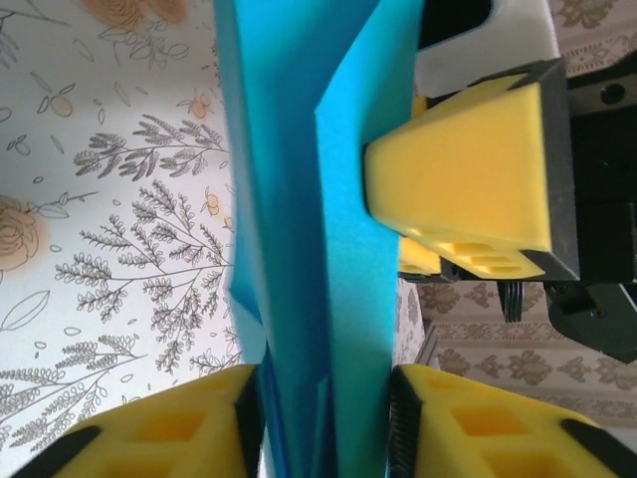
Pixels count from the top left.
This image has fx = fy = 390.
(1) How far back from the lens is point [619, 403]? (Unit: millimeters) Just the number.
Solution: 541
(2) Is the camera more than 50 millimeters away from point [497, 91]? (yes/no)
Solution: yes
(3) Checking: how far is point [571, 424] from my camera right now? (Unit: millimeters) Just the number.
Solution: 62
